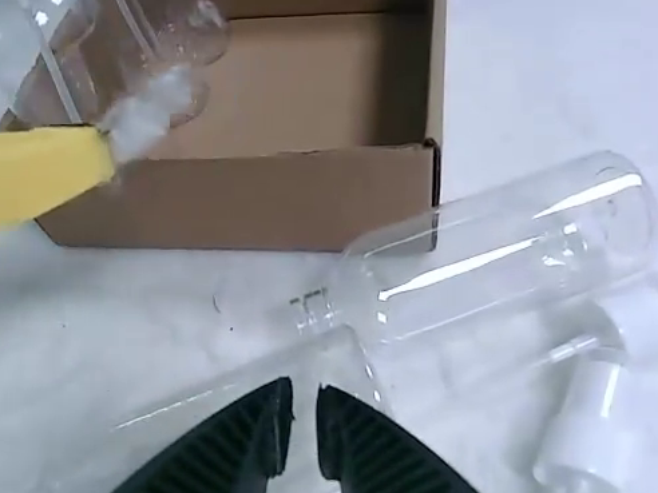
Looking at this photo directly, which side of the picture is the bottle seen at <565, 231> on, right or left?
right
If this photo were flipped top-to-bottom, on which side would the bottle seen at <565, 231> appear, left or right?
right
